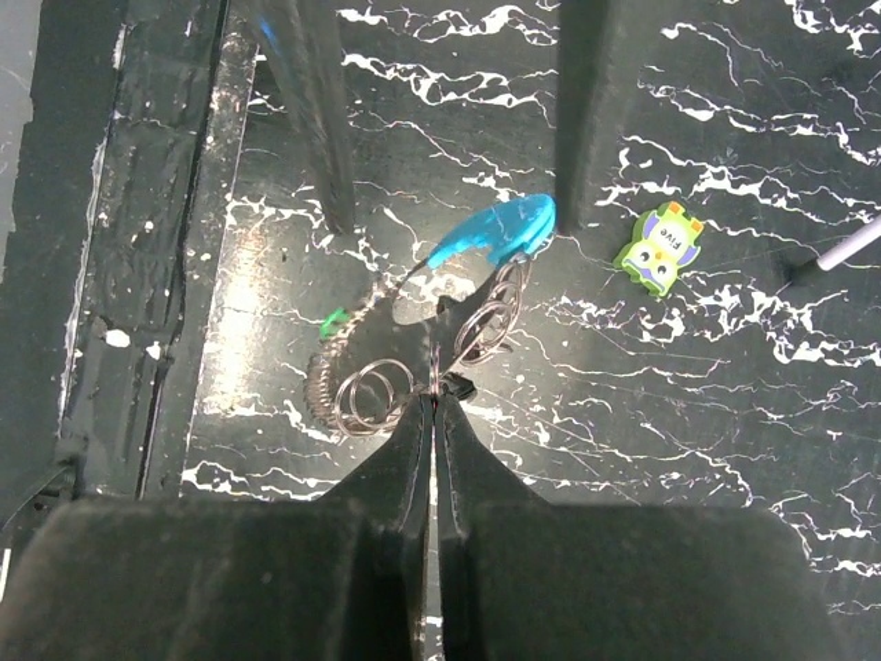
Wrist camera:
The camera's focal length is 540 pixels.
When the lumpy green toy located at (662, 247) and the bright blue clip located at (515, 226) are slid together sideways, which edge of the bright blue clip located at (515, 226) makes contact, right or left? Answer: Right.
If I crop a thin strip at a time from the right side, which of the lumpy green toy located at (662, 247) or the bright blue clip located at (515, 226) stays in the picture longer? Answer: The bright blue clip.
